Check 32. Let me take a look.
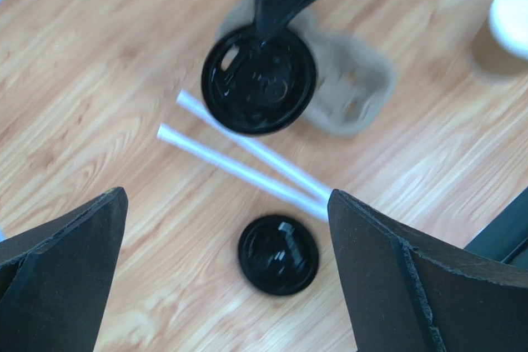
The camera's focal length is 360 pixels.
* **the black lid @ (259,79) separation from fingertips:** 5.6 in.
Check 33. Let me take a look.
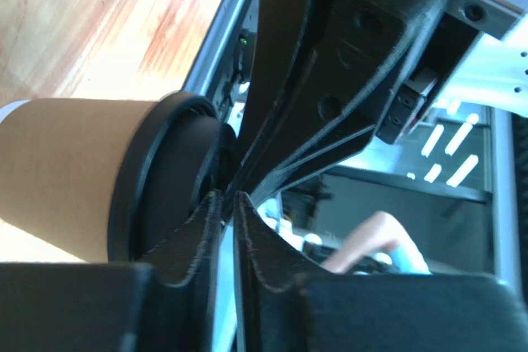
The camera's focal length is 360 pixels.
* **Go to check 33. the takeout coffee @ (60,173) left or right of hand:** Left.
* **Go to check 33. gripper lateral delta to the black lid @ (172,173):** Left: 0.7 in.
